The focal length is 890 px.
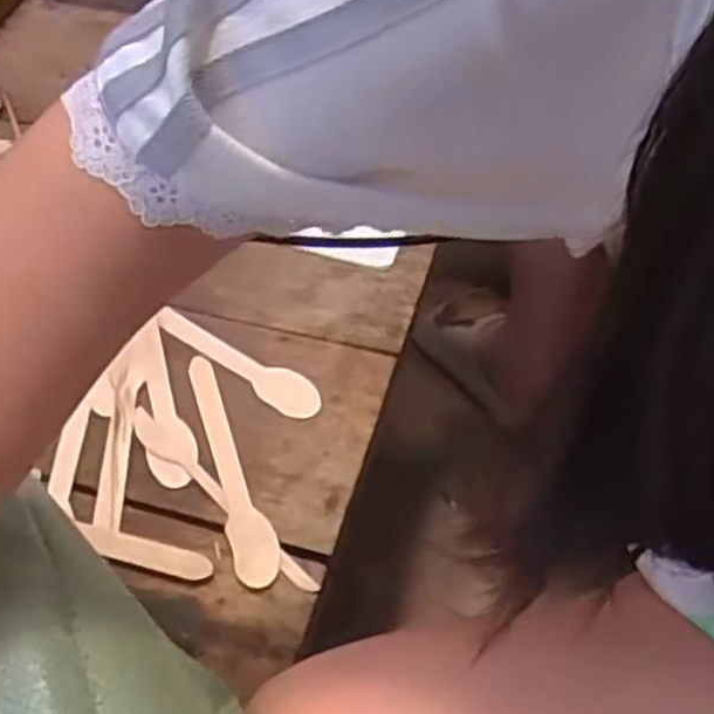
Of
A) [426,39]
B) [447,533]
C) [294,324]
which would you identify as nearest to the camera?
[426,39]

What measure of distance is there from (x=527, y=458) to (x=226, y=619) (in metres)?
0.543

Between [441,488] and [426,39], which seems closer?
[426,39]

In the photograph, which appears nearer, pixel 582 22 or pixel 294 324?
pixel 582 22

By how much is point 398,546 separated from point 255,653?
46.8 cm

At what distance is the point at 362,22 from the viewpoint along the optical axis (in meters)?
0.220

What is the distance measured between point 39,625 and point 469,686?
7.11 inches

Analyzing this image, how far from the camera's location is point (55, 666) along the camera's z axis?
300mm

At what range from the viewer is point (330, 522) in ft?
1.661

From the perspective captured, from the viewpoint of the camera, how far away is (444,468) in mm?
972

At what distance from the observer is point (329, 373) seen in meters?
0.557

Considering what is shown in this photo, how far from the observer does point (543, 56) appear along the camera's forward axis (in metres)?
0.235

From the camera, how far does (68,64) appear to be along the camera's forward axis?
2.566 ft

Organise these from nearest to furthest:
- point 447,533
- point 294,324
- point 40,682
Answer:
point 40,682
point 294,324
point 447,533

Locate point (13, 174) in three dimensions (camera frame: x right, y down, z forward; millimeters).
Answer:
(-97, -51, 250)

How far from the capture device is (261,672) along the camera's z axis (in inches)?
18.15

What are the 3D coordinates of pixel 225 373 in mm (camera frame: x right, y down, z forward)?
(-83, 11, 566)

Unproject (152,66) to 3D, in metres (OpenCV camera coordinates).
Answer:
(-0.054, -0.077, 0.235)

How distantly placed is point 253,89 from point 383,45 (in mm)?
36

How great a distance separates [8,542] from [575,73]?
0.250 metres

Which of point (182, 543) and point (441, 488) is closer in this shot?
point (182, 543)

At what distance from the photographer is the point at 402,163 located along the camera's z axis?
0.257 metres

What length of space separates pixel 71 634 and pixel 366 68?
0.217m
